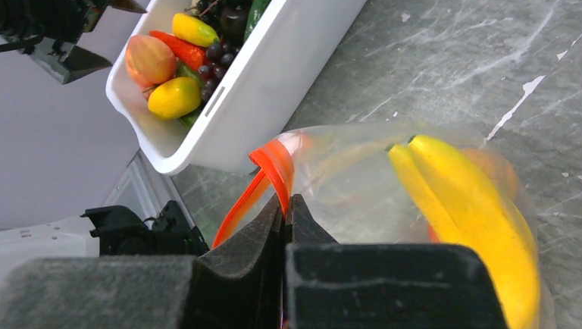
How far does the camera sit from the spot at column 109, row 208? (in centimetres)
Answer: 46.2
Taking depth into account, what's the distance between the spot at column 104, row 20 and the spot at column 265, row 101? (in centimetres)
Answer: 35.0
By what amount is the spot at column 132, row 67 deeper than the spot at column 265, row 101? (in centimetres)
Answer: 7.3
